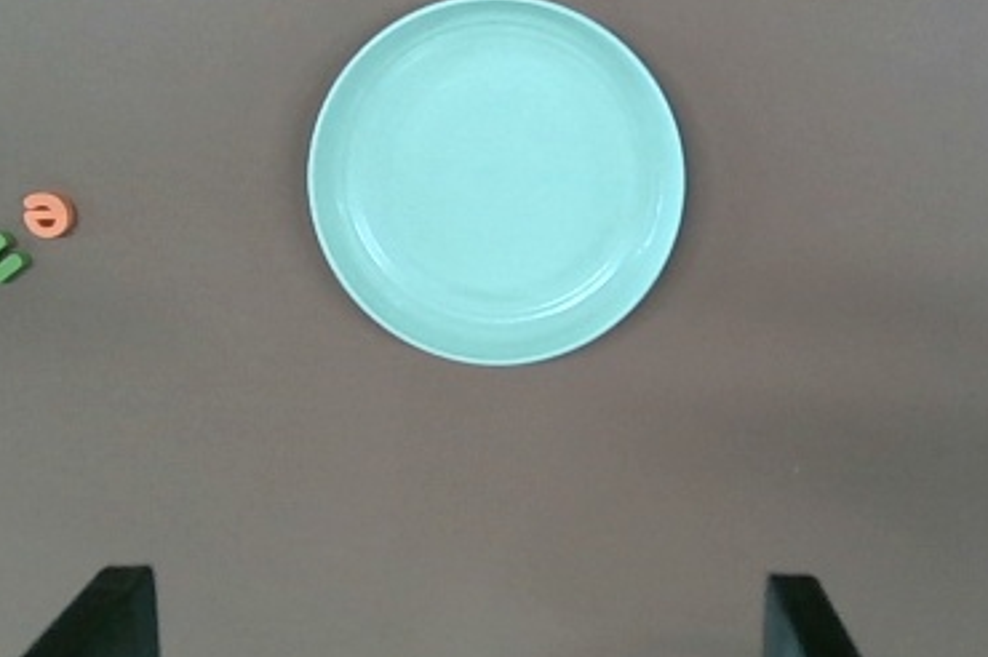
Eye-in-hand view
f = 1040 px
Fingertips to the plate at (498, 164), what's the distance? 16.1 inches
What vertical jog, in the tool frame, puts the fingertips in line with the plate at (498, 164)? up 1.7 inches
